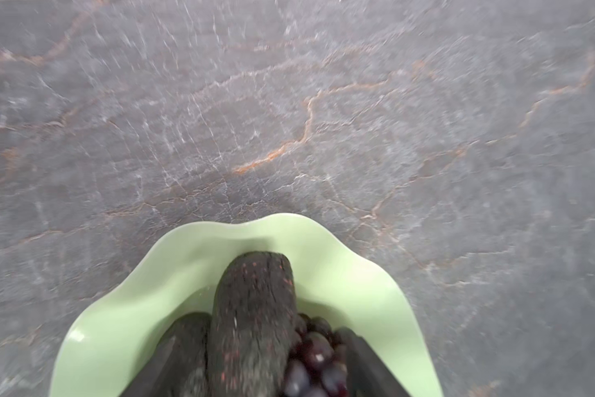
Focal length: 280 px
Ignoring sideways offset, the fruit bowl at [345, 290] is ahead of the fingertips along the gripper's axis by 87 mm.
The lateral offset of the fruit bowl at [345, 290] from the gripper fingertips is 65 mm right.
The scene depth at the blackish-green oval avocado at [255, 309] is 150 mm.
